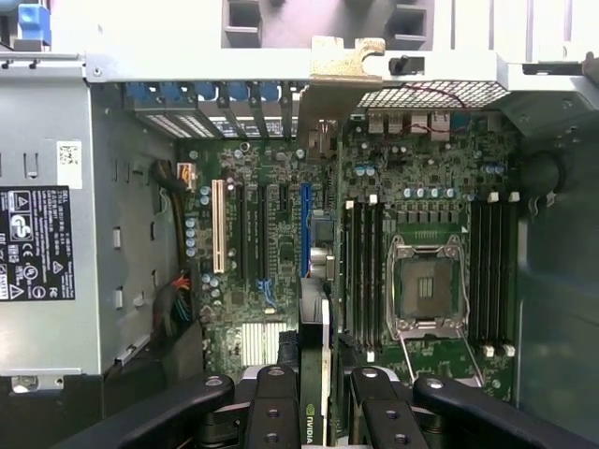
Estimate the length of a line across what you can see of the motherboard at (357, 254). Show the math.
Real size ≈ 31.7 cm
Edges: (187, 252), (515, 257)
Size in the image = √((515 − 187)² + (257 − 252)²) = 328 px
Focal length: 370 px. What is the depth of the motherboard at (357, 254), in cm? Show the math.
Depth = focal length × real size ÷ size in the image = 370 × 31.7 ÷ 328 = 35.8 cm
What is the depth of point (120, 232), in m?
0.23
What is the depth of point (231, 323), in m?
0.35
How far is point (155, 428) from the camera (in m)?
0.08
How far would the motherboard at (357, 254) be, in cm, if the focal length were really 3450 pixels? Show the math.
Depth = focal length × real size ÷ size in the image = 3450 × 31.7 ÷ 328 = 333.4 cm
